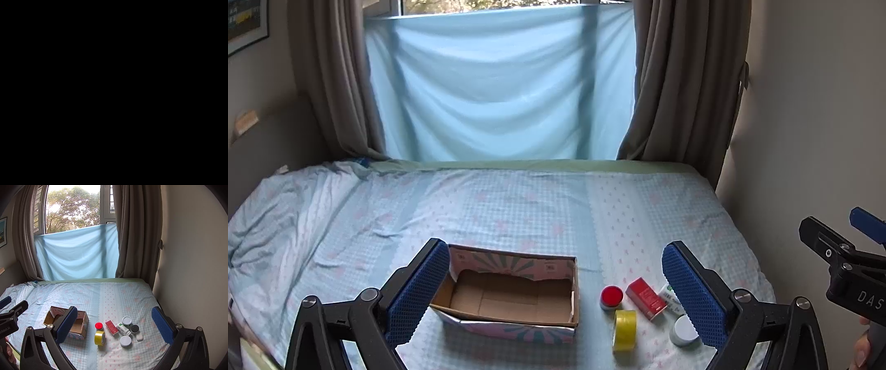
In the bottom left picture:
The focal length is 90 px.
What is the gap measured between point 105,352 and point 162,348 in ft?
1.187

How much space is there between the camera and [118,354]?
385 mm

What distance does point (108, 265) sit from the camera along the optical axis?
3.829 ft

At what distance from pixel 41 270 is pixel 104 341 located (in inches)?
55.28

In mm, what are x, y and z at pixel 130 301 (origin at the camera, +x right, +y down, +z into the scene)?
(138, 160, 739)

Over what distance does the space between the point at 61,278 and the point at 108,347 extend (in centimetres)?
123.3

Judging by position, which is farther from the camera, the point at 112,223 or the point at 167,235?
the point at 112,223

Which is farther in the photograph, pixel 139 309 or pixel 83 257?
pixel 83 257

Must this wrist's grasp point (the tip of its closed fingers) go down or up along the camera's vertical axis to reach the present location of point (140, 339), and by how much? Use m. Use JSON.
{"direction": "down", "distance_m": 0.319}

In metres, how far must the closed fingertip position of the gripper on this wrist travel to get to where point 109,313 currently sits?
0.556

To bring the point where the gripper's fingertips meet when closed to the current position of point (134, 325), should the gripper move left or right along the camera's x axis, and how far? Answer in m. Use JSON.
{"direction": "right", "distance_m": 0.133}

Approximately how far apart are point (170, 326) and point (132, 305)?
25.87 inches

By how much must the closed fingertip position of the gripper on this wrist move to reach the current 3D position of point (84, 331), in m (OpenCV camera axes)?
(-0.189, 0.280, 0.347)

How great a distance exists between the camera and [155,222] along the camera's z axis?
662 millimetres

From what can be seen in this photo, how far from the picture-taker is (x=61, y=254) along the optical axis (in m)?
1.012

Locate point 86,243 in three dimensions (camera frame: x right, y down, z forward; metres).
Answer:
(-0.349, -0.485, 0.976)

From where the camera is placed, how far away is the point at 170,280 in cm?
71.8

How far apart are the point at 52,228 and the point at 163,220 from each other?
1398mm

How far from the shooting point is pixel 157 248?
78.9cm

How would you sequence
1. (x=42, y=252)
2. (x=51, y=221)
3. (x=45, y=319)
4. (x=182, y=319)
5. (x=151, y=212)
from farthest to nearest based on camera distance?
(x=42, y=252) → (x=51, y=221) → (x=151, y=212) → (x=182, y=319) → (x=45, y=319)

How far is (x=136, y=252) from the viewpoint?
868 millimetres

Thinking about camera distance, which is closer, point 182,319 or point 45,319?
point 45,319

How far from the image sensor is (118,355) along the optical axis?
380mm

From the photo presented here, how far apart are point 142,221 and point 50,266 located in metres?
1.397

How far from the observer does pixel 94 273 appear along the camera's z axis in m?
1.221

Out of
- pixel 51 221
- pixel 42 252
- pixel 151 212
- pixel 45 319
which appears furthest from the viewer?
pixel 42 252

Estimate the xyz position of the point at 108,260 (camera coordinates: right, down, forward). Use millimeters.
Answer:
(-77, -294, 1126)
